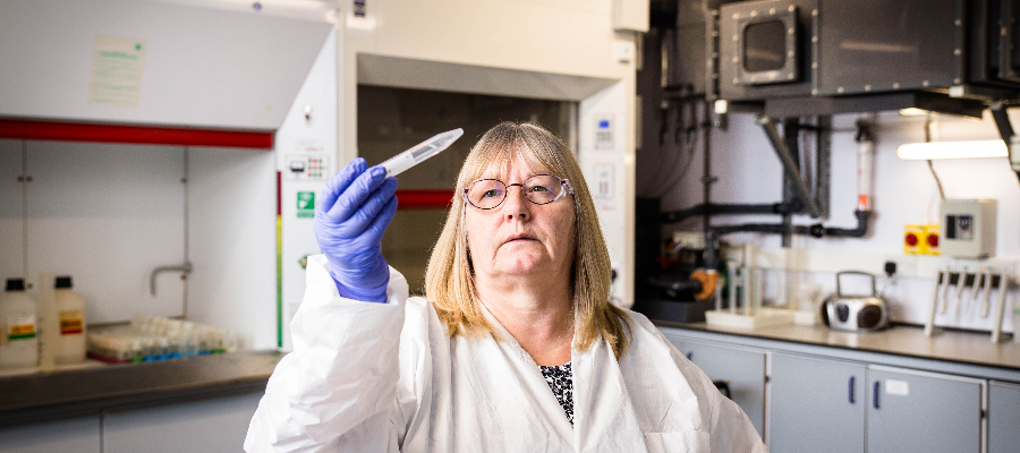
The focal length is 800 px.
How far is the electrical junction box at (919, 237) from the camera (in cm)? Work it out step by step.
Edge pixels: (903, 239), (939, 239)
Physical size: about 15.6 cm
Size in pixels = 939 - 903 = 36 px
Distance from the camera = focal length * physical size / size in pixels = 800 * 15.6 / 36 = 346.7 cm
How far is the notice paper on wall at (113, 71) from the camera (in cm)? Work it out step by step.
Edge pixels: (121, 37), (111, 106)
Physical size: about 20.9 cm
Size in pixels = sqrt((121 - 111)^2 + (106 - 37)^2) = 70 px
Distance from the camera = focal length * physical size / size in pixels = 800 * 20.9 / 70 = 238.9 cm
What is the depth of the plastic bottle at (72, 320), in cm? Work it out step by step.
Edge pixels: (70, 275), (70, 364)
Physical size: about 29.9 cm
Size in pixels = 364 - 275 = 89 px
Distance from the camera = focal length * physical size / size in pixels = 800 * 29.9 / 89 = 268.8 cm
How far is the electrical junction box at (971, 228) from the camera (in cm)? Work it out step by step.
Edge pixels: (968, 198), (968, 259)
Physical size: about 25.1 cm
Size in pixels = 259 - 198 = 61 px
Distance from the camera = focal length * physical size / size in pixels = 800 * 25.1 / 61 = 329.2 cm
